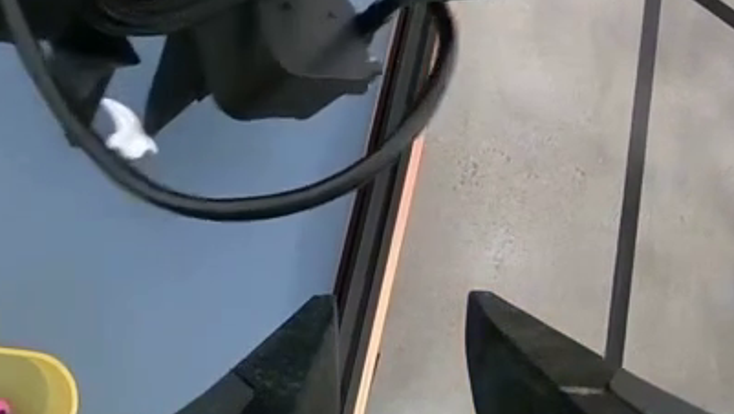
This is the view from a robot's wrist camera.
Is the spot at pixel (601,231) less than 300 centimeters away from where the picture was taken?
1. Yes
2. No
1
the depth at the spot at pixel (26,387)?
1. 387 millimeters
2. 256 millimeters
2
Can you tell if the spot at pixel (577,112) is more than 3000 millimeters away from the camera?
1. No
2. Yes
1
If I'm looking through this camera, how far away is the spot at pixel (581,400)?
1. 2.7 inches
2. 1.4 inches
1
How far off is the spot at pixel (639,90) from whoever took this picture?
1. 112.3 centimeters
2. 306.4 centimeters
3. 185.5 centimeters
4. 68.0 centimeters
3
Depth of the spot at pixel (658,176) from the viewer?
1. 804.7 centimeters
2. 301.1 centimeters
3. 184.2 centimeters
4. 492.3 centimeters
3
